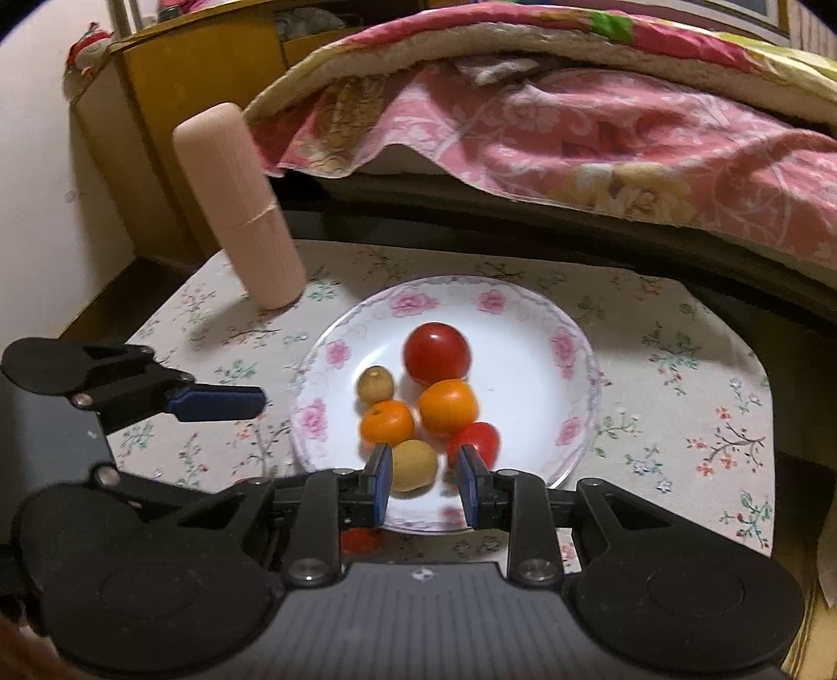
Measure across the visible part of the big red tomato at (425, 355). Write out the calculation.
Actual span ≈ 4.0 cm
Edge pixels: (402, 362), (468, 344)
Span in the image = √((468 − 402)² + (362 − 344)²) = 68 px
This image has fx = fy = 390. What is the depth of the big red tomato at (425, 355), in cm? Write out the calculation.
Distance from the camera = focal length × actual span ÷ span in the image = 390 × 4.0 ÷ 68 = 22.9 cm
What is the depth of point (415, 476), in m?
0.194
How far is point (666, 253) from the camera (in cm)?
22.7
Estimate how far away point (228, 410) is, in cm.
16.9
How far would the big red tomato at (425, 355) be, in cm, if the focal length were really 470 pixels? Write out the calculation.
Distance from the camera = focal length × actual span ÷ span in the image = 470 × 4.0 ÷ 68 = 27.6 cm
